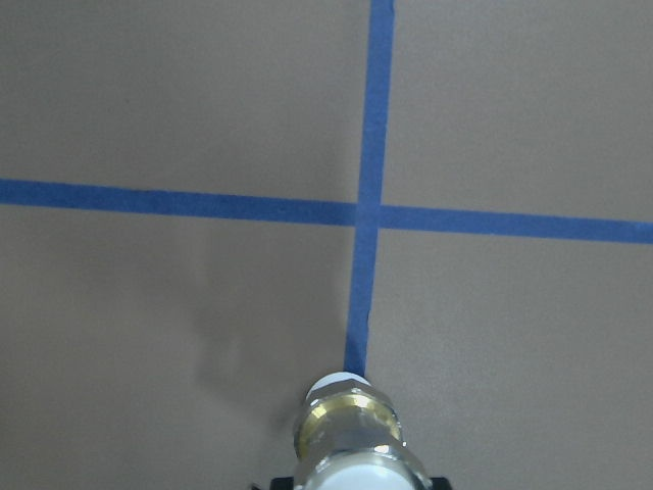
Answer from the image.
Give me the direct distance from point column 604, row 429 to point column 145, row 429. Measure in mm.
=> Somewhere around 213 millimetres.
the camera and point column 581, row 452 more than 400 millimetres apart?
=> No.
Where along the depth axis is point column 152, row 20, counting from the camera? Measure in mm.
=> Close to 192 millimetres.
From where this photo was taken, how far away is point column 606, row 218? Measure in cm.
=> Estimated at 22.2 centimetres.
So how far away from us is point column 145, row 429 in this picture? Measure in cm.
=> About 21.9 centimetres.
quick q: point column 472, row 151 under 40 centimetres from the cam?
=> Yes.
